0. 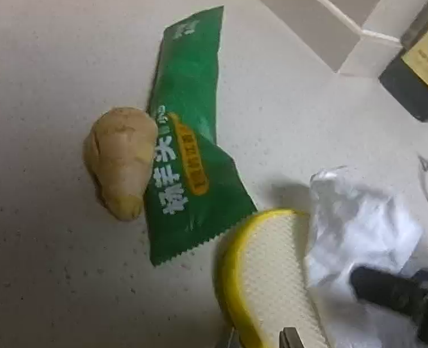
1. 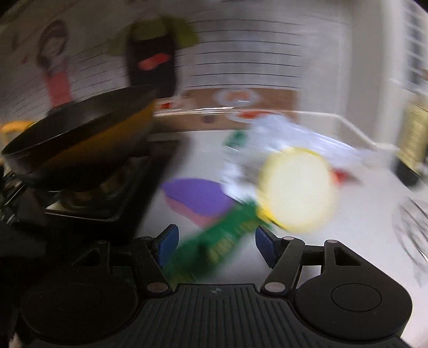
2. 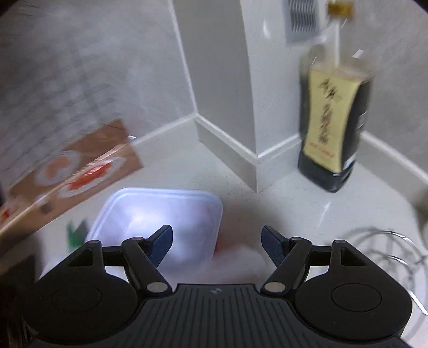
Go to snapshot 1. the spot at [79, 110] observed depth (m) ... 0.390
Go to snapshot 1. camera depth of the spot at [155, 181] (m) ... 0.371
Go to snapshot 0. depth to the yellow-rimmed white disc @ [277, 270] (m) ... 0.213
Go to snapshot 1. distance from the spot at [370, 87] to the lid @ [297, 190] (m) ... 0.348
